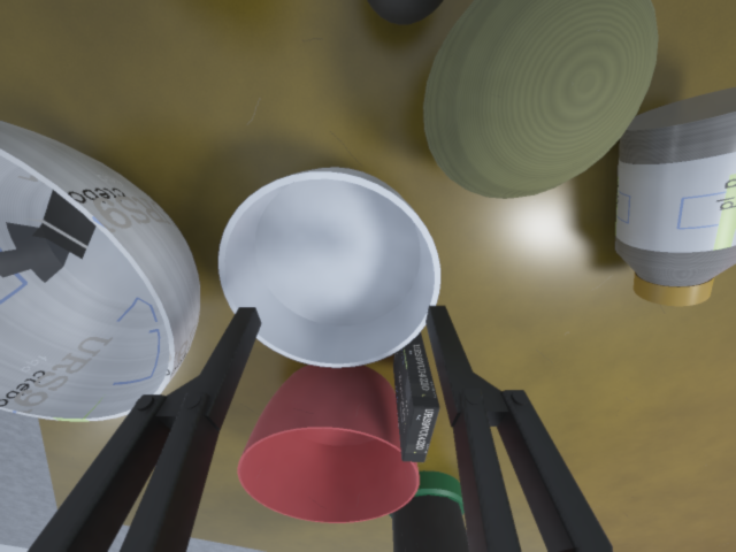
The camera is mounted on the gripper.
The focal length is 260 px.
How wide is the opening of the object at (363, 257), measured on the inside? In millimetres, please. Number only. 110
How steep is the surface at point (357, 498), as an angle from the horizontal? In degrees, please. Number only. 87
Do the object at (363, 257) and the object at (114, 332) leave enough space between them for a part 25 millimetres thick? nope
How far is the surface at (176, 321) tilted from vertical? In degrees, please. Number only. 3
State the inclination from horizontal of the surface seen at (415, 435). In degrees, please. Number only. 1
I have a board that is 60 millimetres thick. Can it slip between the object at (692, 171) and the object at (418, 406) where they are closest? yep
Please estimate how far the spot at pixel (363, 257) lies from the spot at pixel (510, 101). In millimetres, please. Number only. 110
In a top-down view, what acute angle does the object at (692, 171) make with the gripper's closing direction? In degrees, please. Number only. 69
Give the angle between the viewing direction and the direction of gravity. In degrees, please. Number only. 28
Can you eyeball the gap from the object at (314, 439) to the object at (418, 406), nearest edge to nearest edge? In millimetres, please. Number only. 3
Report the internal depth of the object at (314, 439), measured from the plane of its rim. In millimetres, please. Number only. 55
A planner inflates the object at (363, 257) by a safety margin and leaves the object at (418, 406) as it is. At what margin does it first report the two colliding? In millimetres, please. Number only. 7
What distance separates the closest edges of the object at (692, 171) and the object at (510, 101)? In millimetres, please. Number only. 25
